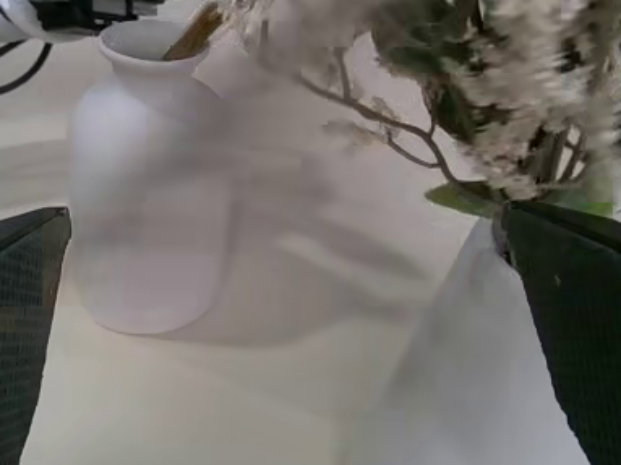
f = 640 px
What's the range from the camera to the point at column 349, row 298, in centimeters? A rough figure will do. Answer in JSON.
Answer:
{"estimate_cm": 36}
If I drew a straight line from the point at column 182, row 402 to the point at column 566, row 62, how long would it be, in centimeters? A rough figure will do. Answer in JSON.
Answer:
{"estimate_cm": 22}
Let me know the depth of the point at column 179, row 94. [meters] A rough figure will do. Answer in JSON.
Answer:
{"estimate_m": 0.25}
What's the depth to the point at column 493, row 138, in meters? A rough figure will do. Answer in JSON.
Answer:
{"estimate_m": 0.16}
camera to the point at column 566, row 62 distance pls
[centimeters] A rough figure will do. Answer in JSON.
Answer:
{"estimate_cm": 14}
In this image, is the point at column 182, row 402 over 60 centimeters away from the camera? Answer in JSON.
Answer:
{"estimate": false}
